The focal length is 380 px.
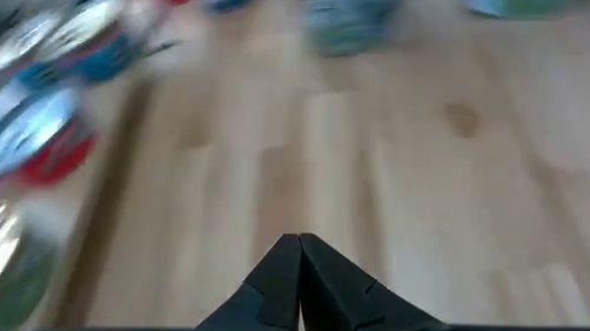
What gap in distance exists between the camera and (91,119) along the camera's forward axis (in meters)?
0.309

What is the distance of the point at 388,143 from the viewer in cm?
27.8

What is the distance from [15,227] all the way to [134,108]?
0.667 feet

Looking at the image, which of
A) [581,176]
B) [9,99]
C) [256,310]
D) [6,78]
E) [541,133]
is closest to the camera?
[256,310]

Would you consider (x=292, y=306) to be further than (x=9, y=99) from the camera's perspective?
No

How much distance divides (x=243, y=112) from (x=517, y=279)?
241mm

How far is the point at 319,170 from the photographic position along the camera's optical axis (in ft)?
0.920

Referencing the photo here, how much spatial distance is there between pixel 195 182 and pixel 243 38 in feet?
0.625

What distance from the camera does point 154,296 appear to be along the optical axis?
9.99 inches

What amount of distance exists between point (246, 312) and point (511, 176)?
0.225 meters

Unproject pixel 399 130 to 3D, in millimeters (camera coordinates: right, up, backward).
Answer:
(74, 25, -283)

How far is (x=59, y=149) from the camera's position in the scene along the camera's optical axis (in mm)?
277

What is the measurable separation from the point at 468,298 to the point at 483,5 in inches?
9.44

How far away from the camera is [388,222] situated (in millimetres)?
241

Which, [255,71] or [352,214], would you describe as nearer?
[352,214]

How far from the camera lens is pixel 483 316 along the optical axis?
19.5 centimetres

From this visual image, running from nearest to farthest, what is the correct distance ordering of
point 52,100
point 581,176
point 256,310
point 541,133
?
point 256,310 < point 581,176 < point 541,133 < point 52,100

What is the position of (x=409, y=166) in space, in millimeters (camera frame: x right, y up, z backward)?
(76, -1, -262)

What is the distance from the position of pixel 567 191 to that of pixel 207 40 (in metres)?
0.370

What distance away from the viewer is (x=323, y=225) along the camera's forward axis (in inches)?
9.92

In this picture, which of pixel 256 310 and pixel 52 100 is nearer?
pixel 256 310

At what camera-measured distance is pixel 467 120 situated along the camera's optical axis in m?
0.271

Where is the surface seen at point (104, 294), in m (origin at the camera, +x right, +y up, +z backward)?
(-0.142, -0.095, -0.266)
